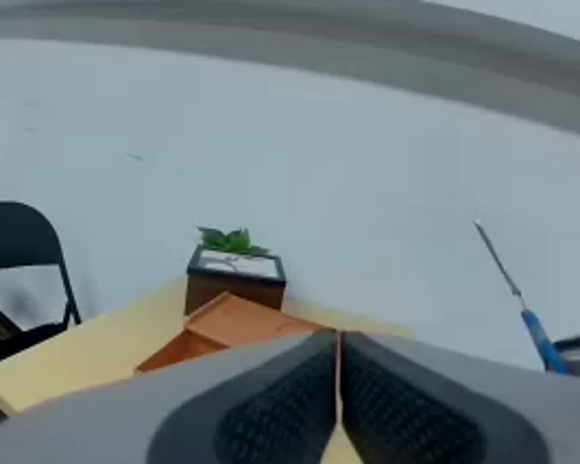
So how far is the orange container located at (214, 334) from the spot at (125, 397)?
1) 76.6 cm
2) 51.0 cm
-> 2
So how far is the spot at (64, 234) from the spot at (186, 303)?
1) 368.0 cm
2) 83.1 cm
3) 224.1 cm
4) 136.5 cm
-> 2
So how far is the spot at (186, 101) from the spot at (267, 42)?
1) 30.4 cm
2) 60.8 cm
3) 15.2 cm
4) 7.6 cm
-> 1
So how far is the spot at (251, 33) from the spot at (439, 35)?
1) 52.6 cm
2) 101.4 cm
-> 1
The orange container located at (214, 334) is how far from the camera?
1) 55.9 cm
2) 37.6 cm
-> 1
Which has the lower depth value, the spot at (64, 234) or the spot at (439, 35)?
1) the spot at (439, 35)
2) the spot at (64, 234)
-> 1
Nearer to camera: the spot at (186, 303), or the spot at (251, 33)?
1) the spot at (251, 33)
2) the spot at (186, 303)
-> 2
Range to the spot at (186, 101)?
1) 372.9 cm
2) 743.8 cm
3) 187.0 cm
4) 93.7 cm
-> 4
